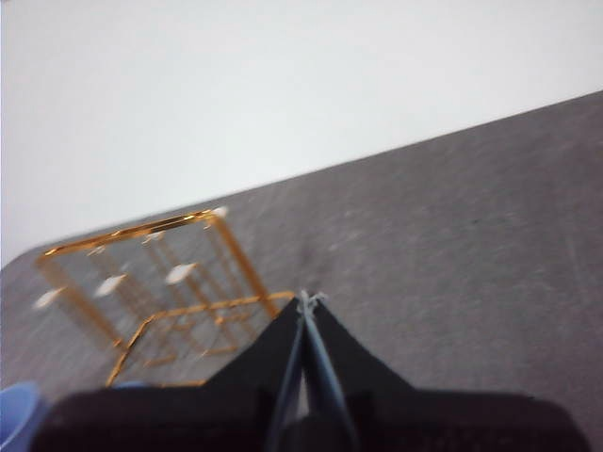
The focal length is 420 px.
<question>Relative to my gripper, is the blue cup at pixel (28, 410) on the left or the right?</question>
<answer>left</answer>
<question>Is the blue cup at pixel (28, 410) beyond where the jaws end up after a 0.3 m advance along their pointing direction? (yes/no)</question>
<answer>no</answer>
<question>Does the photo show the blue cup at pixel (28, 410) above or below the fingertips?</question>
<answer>below</answer>
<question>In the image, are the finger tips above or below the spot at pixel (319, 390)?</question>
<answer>above</answer>
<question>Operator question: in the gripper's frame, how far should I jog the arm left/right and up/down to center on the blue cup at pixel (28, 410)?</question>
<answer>left: 0.238 m, down: 0.205 m</answer>
